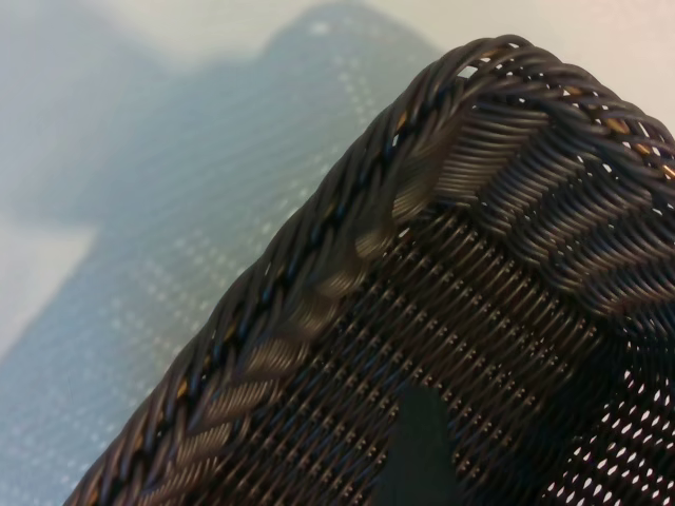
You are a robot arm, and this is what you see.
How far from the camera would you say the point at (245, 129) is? 263 millimeters.
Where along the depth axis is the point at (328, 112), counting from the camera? 270 millimeters.
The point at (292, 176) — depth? 268 millimeters.
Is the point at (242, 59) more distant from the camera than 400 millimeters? No.
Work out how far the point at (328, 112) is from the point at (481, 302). 121 millimeters.
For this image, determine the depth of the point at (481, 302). 271 millimeters.
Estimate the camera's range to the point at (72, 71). 255 millimeters.
